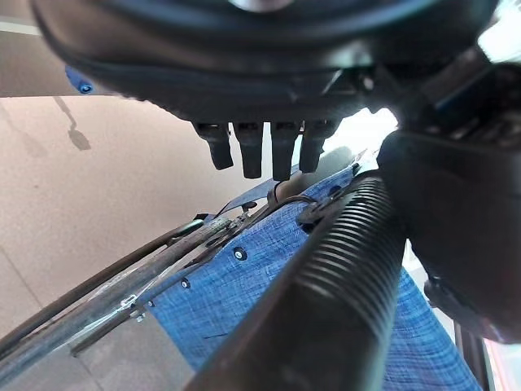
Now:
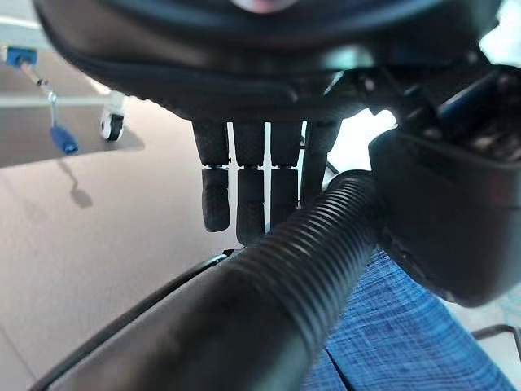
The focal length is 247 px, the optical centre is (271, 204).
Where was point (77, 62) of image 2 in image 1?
on the gripper
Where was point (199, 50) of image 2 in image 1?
on the gripper
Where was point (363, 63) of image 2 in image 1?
on the gripper
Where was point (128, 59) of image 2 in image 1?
on the gripper
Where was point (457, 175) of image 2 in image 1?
on the gripper
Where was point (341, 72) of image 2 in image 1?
on the gripper
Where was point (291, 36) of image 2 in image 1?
on the gripper
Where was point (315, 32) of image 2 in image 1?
on the gripper
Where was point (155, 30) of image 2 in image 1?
on the gripper
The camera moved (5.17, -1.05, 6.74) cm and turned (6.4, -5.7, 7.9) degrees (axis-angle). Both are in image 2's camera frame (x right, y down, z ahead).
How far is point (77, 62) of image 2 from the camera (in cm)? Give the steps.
Same point in image 1: it moves with the camera, so can't triangulate
Estimated depth ≈ 5.1 cm
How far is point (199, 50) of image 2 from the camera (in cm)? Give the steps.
Same point in image 1: it moves with the camera, so can't triangulate
Estimated depth ≈ 4.9 cm
